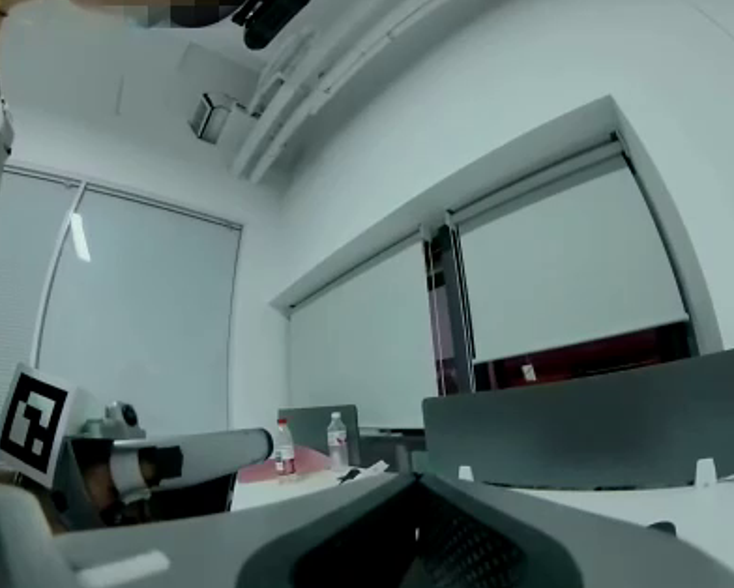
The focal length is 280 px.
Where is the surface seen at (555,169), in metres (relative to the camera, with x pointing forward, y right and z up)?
(0.820, 0.625, 0.457)

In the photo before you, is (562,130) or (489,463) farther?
(562,130)

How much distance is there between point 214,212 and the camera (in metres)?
2.01

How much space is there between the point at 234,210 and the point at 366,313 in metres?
1.46

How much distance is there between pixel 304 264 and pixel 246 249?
65.4 centimetres

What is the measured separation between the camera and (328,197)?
169.7 centimetres

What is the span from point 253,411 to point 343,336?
843 mm

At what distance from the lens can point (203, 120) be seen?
6.467 feet

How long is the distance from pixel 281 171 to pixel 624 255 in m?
2.61

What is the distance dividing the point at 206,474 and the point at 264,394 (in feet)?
6.08

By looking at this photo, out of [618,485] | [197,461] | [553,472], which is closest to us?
[197,461]

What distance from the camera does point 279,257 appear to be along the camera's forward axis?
210.0 centimetres

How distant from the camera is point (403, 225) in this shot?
124.6 centimetres

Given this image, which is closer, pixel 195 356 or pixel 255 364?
pixel 195 356

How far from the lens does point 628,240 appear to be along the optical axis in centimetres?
61.8

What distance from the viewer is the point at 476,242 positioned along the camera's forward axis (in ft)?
3.42

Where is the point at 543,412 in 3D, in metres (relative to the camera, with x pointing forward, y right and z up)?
(0.490, 0.375, -0.249)

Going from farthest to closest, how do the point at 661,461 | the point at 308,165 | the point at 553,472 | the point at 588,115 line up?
1. the point at 308,165
2. the point at 588,115
3. the point at 553,472
4. the point at 661,461

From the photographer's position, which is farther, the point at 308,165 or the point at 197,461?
the point at 308,165

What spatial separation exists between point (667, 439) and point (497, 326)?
2.068 feet

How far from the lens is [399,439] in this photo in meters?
1.07

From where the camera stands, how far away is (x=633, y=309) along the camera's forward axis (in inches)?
22.39

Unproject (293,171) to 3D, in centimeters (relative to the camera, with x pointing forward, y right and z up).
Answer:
(238.4, -64.2, 104.6)
